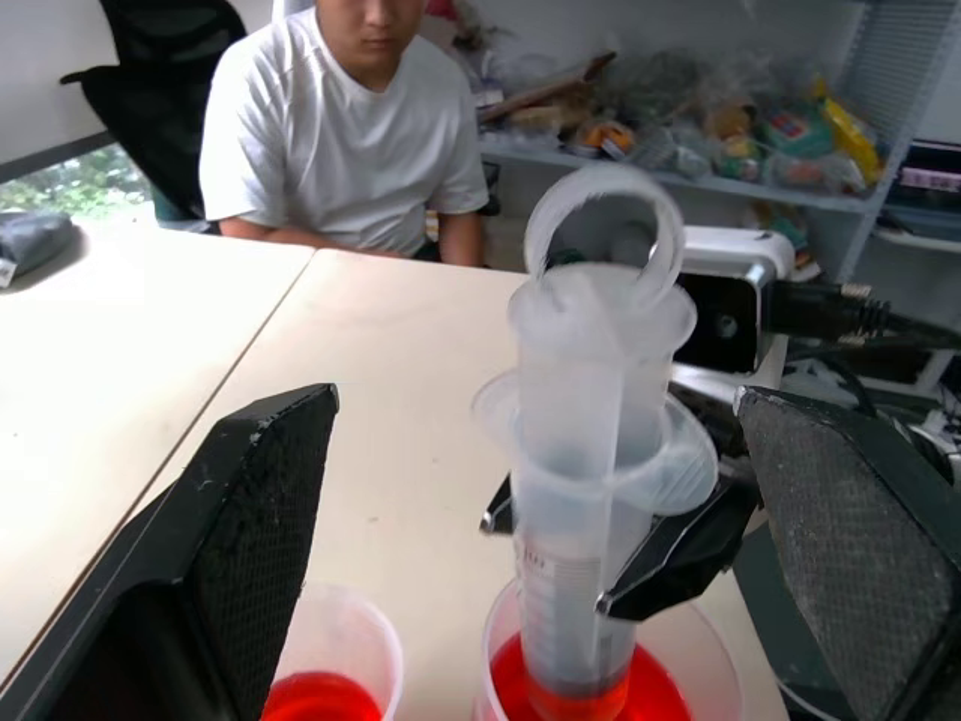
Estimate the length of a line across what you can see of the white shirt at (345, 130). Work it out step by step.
Actual size ≈ 46.9 cm
Opposite edges: (209, 104), (479, 157)
Apparent size = √((479 − 209)² + (157 − 104)²) = 275 px
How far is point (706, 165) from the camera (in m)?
1.43
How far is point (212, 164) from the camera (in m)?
0.89
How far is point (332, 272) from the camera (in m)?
0.66
